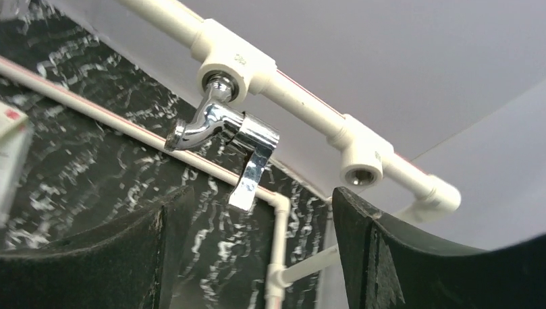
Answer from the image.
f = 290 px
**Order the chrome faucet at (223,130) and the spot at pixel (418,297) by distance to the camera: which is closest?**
spot at pixel (418,297)

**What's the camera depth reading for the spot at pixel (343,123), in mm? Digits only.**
266

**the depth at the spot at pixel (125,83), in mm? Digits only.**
652

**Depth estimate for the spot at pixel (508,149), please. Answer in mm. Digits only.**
515

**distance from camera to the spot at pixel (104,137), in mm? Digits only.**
551

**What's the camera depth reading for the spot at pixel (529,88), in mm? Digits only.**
562

